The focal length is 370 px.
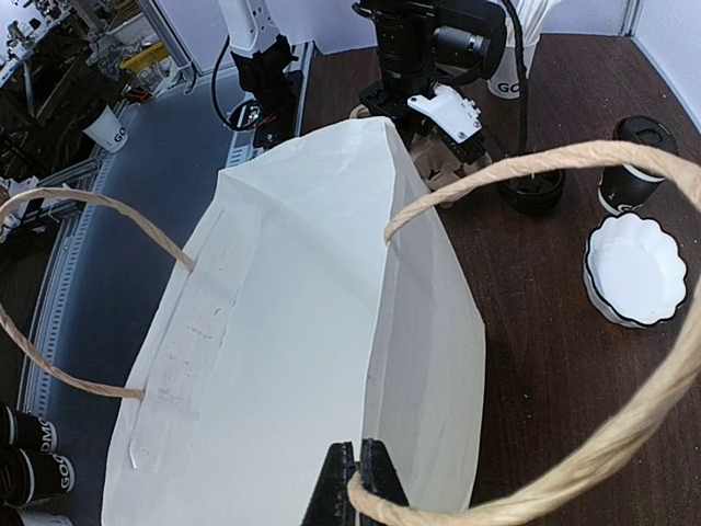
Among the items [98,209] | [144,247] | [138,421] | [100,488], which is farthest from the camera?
[98,209]

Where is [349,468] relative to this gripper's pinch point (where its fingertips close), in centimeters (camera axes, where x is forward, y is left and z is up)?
(-1.5, 0.3, 0.6)

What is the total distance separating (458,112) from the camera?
360 millimetres

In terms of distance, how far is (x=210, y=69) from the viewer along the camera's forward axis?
743 millimetres

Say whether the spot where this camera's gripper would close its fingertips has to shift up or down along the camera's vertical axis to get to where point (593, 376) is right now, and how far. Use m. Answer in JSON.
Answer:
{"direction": "down", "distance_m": 0.071}

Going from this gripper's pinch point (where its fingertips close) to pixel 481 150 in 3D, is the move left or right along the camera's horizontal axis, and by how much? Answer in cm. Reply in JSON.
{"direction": "right", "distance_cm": 13.1}

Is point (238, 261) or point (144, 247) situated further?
point (144, 247)

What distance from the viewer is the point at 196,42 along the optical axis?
67.6 centimetres

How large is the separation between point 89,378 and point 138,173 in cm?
39.9

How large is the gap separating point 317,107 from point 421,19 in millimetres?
344

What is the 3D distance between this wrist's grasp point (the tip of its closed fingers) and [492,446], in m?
0.31

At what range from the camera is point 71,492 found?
14.98 inches

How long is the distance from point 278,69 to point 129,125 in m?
0.47

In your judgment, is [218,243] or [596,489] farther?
[596,489]

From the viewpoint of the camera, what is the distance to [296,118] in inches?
23.19

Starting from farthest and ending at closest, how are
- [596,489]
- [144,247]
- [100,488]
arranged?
[144,247], [100,488], [596,489]

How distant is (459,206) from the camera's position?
45.7cm

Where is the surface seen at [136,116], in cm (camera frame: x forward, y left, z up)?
(74.7, 53.2, 34.8)

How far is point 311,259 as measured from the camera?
242 mm

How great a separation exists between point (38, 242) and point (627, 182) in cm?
110.1

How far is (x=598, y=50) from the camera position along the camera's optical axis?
54.4 centimetres

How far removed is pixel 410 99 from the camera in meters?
0.37

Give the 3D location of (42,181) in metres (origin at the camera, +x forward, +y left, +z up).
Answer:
(0.724, 0.831, 0.209)

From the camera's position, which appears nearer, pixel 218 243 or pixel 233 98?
pixel 218 243

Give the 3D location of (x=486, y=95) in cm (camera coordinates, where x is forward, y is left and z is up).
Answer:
(53.6, -21.1, 26.5)

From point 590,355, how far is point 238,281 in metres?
0.36

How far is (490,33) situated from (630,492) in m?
0.47
